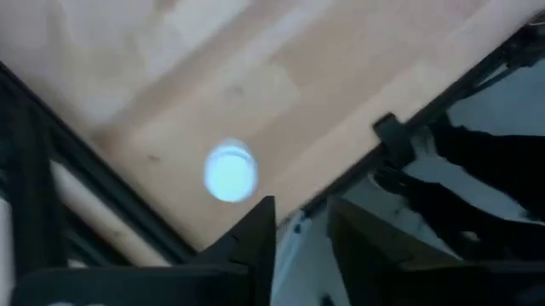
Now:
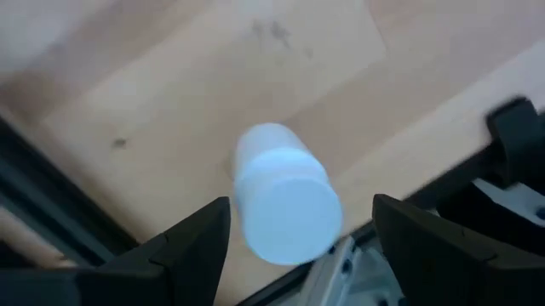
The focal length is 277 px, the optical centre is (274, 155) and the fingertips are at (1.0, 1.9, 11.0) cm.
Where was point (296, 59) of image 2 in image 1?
[249, 104]
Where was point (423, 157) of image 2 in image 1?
[335, 156]
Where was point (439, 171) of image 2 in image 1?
[349, 164]
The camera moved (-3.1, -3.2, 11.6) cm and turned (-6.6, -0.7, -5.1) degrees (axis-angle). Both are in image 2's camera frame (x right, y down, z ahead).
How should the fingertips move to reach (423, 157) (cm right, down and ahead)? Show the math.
Same point in image 1: (335, 156)
Lens distortion: small
Without the rotation = (335, 156) rotated by (6.6, 0.7, 5.1) degrees = (340, 130)
Shift in x = 340 - 423 = -83 px
Pixels from centre = 340 - 274 = 66 px
Depth = (focal length * move right - pixels from centre * move ahead) / shift = (277 * (-3.1) - 66 * 11.6) / (-83) = (-858.7 - 765.6) / (-83) = -1624.3 / (-83) = 19.6 cm
Right of the camera = (x - centre x) * depth / focal length = (423 - 274) * 19.6 / 277 = 10.5 cm
Down from the camera = (y - centre y) * depth / focal length = (157 - 155) * 19.6 / 277 = 0.1 cm
Offset = (right, down, depth) - fingertips = (10.5, 0.1, 19.6) - (1.0, 1.9, 11.0) = (9.5, -1.8, 8.6) cm
Would the fingertips close on that exact spot? no
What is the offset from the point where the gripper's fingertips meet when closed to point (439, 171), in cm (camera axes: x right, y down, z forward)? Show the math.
Same point in image 1: (349, 164)
Lens distortion: small
Without the rotation = (349, 164) rotated by (6.6, 0.7, 5.1) degrees = (353, 139)
Shift in x = 353 - 439 = -86 px
Pixels from centre = 353 - 274 = 79 px
Depth = (focal length * move right - pixels from centre * move ahead) / shift = (277 * (-3.1) - 79 * 11.6) / (-86) = (-858.7 - 916.4) / (-86) = -1775.1 / (-86) = 20.6 cm
Right of the camera ~ 12.4 cm
Down from the camera ~ 1.2 cm
Offset = (right, down, depth) - fingertips = (12.4, 1.2, 20.6) - (1.0, 1.9, 11.0) = (11.4, -0.7, 9.6) cm
Would the fingertips close on that exact spot? no
